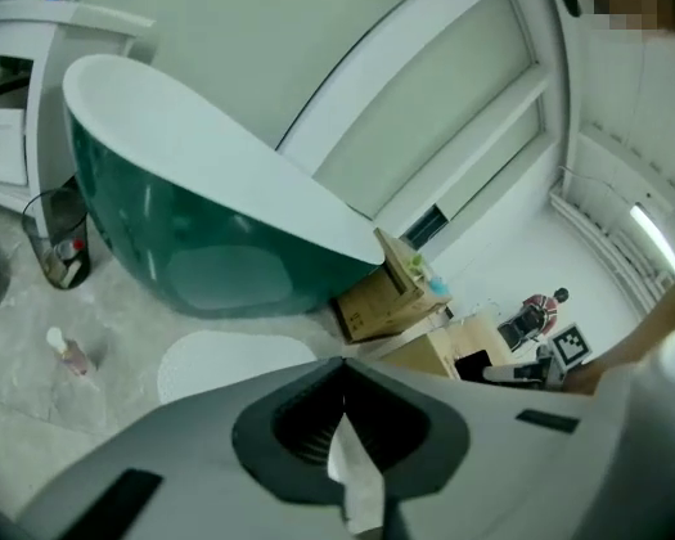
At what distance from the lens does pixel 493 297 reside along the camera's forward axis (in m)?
2.527

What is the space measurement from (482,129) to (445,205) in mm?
897

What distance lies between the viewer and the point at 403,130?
3.654 ft

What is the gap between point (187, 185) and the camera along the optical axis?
0.255 meters

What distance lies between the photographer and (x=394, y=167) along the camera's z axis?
1336 millimetres

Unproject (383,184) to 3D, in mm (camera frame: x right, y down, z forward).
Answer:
(365, -675, 1426)

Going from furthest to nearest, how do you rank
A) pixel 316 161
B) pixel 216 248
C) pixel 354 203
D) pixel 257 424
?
pixel 354 203 → pixel 316 161 → pixel 216 248 → pixel 257 424

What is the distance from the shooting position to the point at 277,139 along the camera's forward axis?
935 millimetres

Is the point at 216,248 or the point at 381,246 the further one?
the point at 381,246

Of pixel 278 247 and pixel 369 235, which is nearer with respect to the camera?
pixel 278 247

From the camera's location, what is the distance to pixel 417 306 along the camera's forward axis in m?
0.978

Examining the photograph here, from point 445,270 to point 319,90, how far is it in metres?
2.586

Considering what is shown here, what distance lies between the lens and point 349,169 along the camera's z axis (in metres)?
1.236

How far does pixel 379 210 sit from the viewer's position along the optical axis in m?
1.630

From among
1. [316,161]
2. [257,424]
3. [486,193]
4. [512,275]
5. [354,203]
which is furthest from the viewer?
[512,275]

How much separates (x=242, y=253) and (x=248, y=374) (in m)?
0.526

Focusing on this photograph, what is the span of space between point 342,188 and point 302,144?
497mm

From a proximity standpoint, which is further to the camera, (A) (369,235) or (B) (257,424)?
(A) (369,235)

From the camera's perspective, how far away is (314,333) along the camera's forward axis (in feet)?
3.483

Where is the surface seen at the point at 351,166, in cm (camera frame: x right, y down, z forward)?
(9.5, -71.1, 122.7)

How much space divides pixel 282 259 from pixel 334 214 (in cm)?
60.8

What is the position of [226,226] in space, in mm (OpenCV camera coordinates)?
(-224, -85, 359)

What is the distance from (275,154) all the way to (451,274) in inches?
113.69
